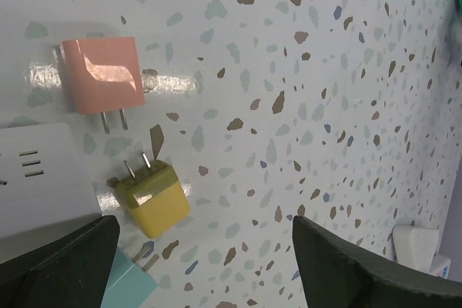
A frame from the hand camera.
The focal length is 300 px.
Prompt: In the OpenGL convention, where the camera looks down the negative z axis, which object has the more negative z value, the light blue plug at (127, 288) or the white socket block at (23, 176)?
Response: the light blue plug

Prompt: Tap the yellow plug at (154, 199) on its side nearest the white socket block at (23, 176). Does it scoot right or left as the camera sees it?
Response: right

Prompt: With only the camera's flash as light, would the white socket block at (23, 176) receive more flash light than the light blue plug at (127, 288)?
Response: yes

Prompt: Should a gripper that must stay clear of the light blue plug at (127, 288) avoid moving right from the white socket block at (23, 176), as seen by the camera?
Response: yes

